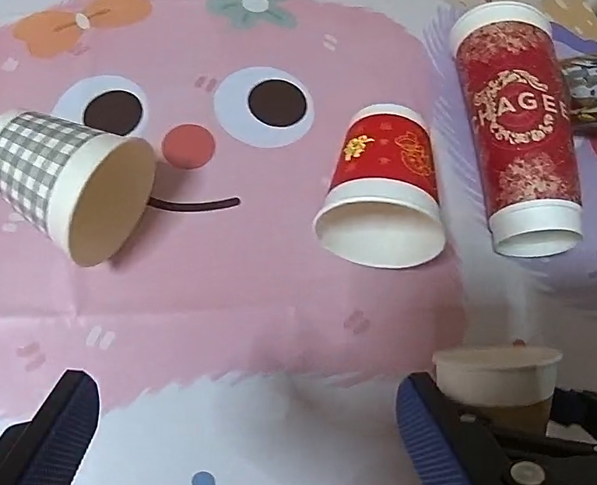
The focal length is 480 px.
- When you look at this picture and think about how far things are from the camera, which would you say is nearer, point (71,249) or point (91,5)?
- Point (71,249).
- Point (88,50) and point (126,461): which one is nearer to the camera?
- Point (126,461).
- Which one is closer to the lens, point (366,361) or point (103,221), in this image?
- Point (103,221).
- Let me know the depth of point (399,283). No need to be exact.
- Approx. 30 cm.
